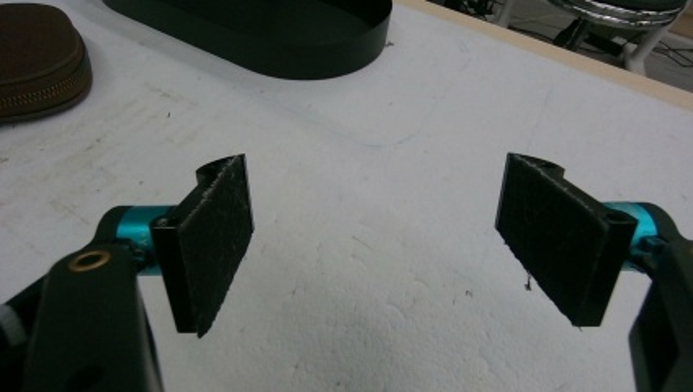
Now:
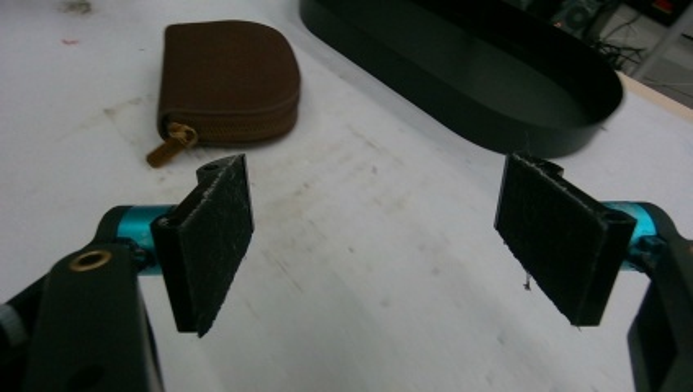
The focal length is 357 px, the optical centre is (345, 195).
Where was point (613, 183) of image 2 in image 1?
[393, 84]
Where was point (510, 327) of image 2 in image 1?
[285, 209]
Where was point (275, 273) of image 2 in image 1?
[62, 216]
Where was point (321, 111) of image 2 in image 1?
[118, 76]
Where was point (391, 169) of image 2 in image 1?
[185, 111]
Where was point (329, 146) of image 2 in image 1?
[124, 103]
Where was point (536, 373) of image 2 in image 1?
[303, 236]
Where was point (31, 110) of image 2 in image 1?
out of view
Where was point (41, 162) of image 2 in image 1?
out of view
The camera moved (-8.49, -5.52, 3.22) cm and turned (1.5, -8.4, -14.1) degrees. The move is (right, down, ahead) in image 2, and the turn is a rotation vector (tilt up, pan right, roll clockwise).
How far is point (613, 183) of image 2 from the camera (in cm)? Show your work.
Match in image 1: (393, 84)
Lens distortion: small
Without the rotation = (393, 84) rotated by (-1.5, 8.4, 14.1) degrees = (472, 112)
Parallax in x = 472 − 613 = -141 px
Pixels from centre = 472 − 345 = 127 px
Depth = (focal length × move right − pixels from centre × move ahead) ÷ parallax = (357 × (-8.49) − 127 × 3.22) ÷ (-141) = (-3030.93 − 408.94) ÷ (-141) = -3439.87 ÷ (-141) = 24.4 cm
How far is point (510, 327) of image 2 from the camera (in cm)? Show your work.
Match in image 1: (285, 209)
Lens distortion: small
Without the rotation = (285, 209) rotated by (-1.5, 8.4, 14.1) degrees = (335, 210)
Parallax in x = 335 − 510 = -175 px
Pixels from centre = 335 − 345 = -10 px
Depth = (focal length × move right − pixels from centre × move ahead) ÷ parallax = (357 × (-8.49) − (-10) × 3.22) ÷ (-175) = (-3030.93 − (-32.2)) ÷ (-175) = -2998.73 ÷ (-175) = 17.1 cm
